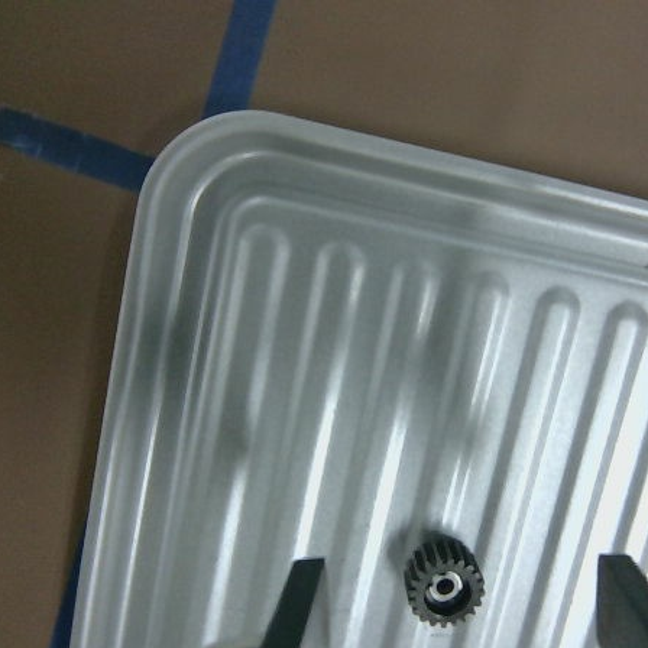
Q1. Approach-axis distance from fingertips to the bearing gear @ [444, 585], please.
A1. ~26 millimetres

